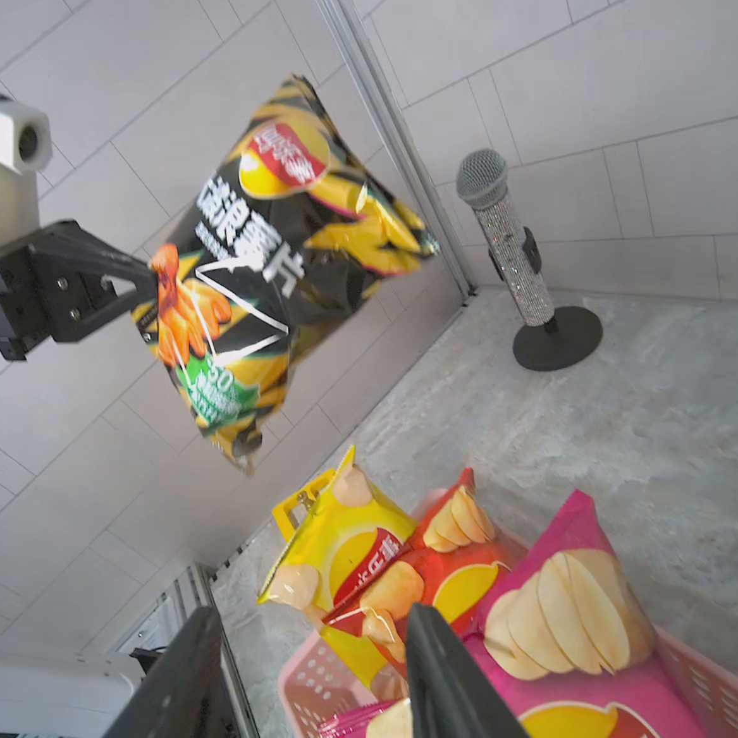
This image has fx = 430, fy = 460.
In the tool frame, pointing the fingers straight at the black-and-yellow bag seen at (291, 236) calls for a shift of 1 inch left and 2 inches up.
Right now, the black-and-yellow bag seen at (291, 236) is 8 inches from the gripper tips.
